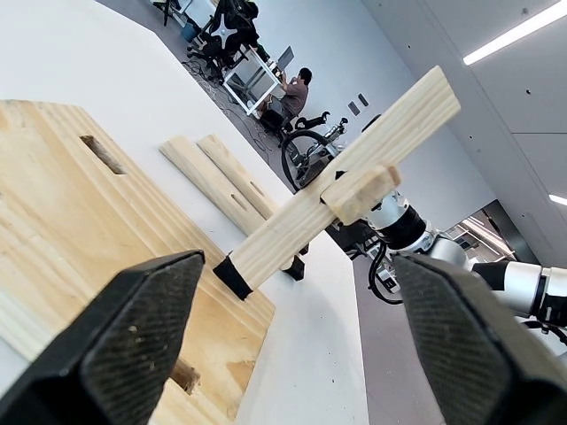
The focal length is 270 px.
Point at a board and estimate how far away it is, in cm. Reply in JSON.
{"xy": [83, 216], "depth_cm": 16.1}
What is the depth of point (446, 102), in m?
0.205
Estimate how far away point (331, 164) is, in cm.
21.9
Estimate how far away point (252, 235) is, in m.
0.236
